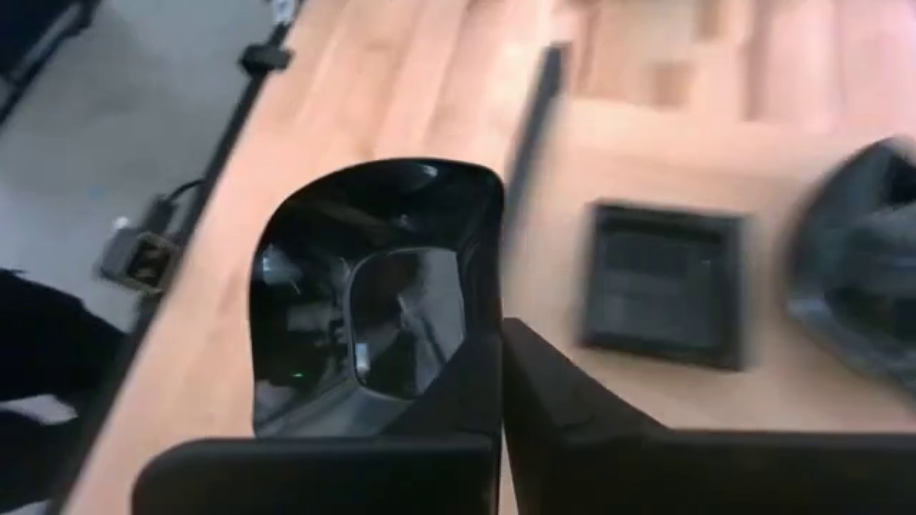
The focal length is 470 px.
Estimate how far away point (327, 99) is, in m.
0.47
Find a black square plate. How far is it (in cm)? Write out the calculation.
Location: (666, 281)
Opposite edges: (660, 357), (677, 212)
Size in the image = √((677 − 660)² + (357 − 212)²) = 146 px
Real size ≈ 6.2 cm
Depth = focal length × real size ÷ size in the image = 470 × 6.2 ÷ 146 = 20.0 cm
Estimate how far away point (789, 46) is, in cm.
41.8
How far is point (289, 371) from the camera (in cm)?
13.5
